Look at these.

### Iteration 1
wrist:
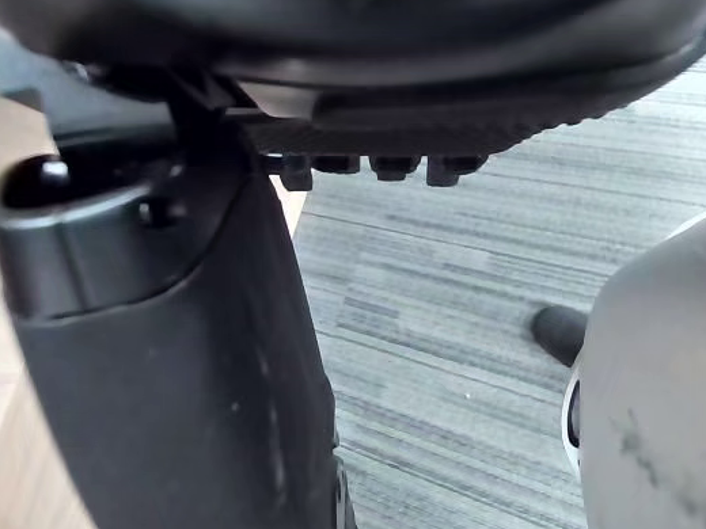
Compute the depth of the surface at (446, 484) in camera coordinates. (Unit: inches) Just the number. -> 21.9
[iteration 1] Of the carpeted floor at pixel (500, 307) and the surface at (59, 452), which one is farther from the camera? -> carpeted floor at pixel (500, 307)

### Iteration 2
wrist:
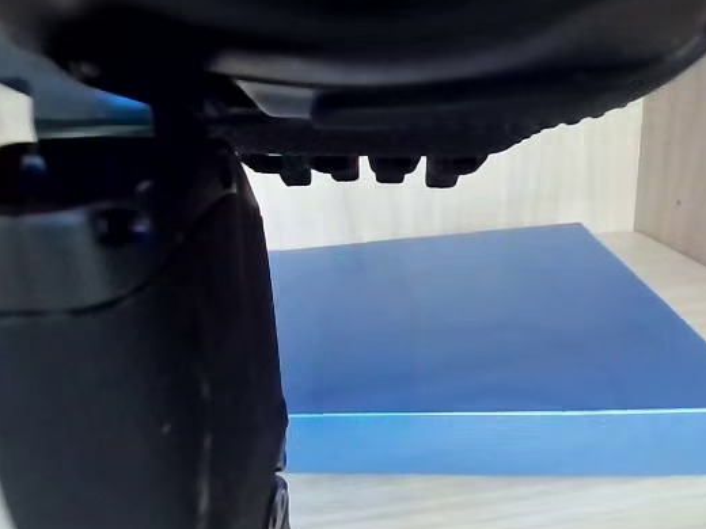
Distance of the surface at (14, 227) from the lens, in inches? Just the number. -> 1.3
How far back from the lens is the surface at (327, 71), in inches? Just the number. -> 1.9
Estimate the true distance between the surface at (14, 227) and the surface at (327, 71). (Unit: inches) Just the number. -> 1.5
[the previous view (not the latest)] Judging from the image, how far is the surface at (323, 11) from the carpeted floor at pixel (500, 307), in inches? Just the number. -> 23.1
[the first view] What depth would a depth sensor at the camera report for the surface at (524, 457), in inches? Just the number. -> 21.3
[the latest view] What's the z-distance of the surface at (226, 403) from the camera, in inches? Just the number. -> 2.1
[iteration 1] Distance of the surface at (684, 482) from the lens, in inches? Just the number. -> 5.2
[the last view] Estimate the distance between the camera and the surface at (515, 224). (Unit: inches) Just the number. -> 15.0
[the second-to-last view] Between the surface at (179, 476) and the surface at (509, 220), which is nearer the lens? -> surface at (179, 476)
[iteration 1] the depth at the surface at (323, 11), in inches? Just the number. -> 1.7
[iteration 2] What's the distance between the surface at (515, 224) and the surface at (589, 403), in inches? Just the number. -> 9.0
